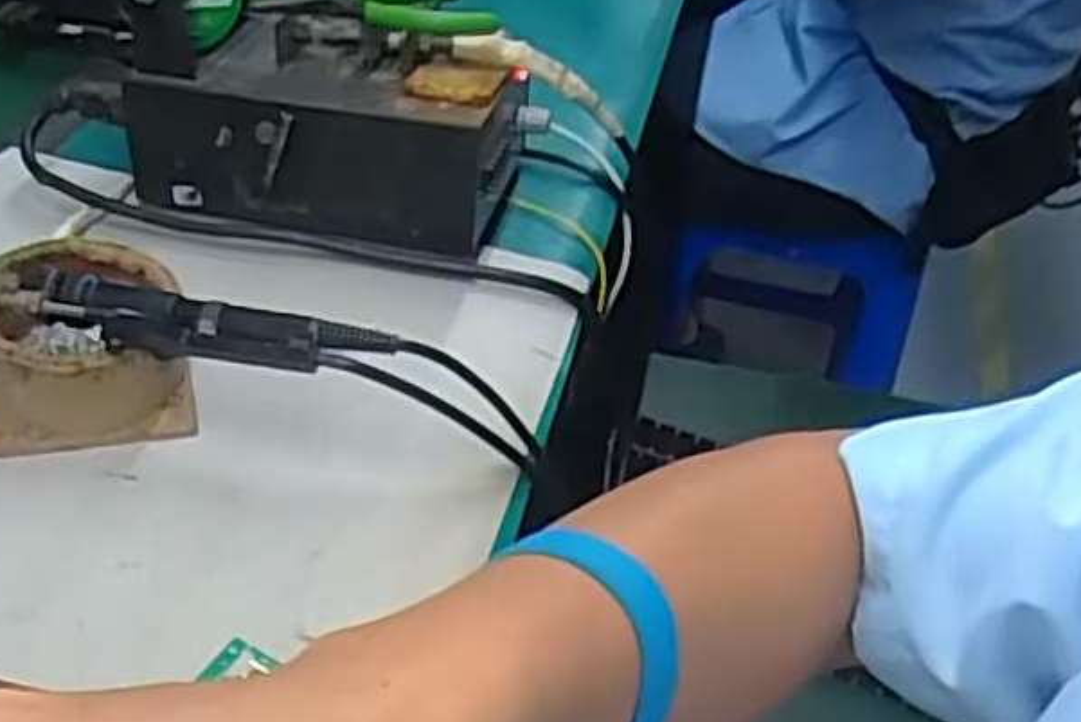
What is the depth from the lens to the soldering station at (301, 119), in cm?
58.4
